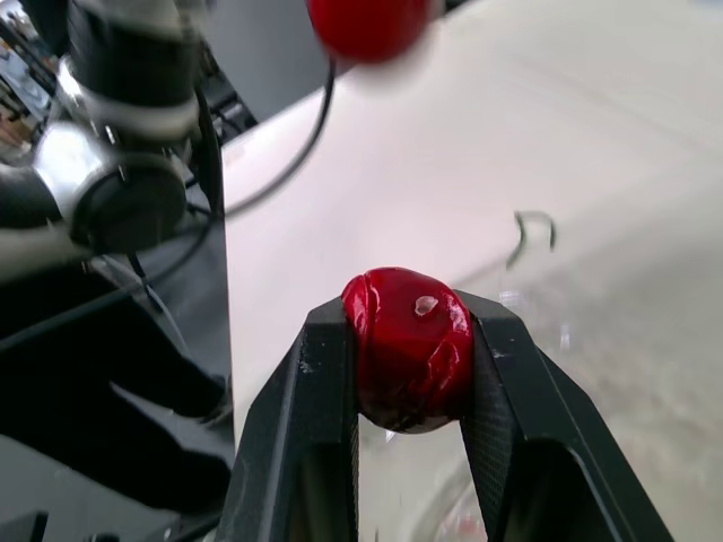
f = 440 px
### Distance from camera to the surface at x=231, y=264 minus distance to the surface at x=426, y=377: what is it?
Approximately 37.2 cm.

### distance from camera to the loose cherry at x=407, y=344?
Approximately 7.2 cm.

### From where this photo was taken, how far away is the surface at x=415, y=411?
Approximately 7.4 cm.

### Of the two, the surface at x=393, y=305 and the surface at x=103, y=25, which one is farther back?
The surface at x=103, y=25.

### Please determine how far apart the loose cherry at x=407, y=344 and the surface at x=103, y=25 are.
Approximately 20.2 cm.

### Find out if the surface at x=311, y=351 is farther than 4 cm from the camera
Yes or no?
Yes.

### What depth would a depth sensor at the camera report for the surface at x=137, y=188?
Approximately 23.0 cm.

